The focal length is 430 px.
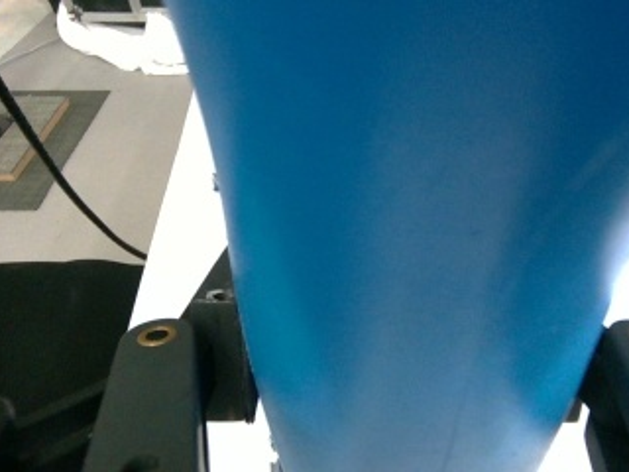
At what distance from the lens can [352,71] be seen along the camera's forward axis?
3.7 centimetres

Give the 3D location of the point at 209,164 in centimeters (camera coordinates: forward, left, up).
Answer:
(26.9, 6.5, 4.5)

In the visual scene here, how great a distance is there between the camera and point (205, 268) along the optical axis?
0.215 meters

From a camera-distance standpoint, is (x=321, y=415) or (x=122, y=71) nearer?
(x=321, y=415)

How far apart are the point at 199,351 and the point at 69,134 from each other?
1.716 metres

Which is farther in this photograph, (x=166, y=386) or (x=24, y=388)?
(x=24, y=388)

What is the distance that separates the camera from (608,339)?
0.070 metres

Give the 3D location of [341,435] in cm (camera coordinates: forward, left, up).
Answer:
(6.8, -0.4, -3.2)

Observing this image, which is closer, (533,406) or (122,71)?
(533,406)

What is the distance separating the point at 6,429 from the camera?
2.24 inches

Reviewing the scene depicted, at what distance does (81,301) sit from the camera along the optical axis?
13.55 inches

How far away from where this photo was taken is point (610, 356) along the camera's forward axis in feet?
0.221

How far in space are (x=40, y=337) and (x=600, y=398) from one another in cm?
35.6

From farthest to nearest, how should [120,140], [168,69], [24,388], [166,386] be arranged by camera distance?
[168,69] → [120,140] → [24,388] → [166,386]

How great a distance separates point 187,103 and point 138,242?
692 millimetres

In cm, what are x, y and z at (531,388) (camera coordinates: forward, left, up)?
(6.1, -3.2, -2.2)

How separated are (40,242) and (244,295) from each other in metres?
1.331

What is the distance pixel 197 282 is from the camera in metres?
0.210

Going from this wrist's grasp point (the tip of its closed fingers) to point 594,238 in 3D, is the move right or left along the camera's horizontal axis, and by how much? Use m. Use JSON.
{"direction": "right", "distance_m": 0.017}

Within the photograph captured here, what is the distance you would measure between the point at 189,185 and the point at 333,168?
22.8 centimetres

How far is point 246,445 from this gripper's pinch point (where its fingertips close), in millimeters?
95

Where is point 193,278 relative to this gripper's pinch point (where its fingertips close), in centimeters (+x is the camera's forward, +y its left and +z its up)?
(10.0, 7.3, -1.4)

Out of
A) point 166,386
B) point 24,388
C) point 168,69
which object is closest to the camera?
point 166,386

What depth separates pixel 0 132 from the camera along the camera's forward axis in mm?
1487

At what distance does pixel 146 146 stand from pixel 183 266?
1.382m

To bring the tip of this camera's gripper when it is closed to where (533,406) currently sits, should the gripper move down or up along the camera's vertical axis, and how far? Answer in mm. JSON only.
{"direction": "down", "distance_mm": 20}

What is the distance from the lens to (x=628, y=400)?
0.195ft
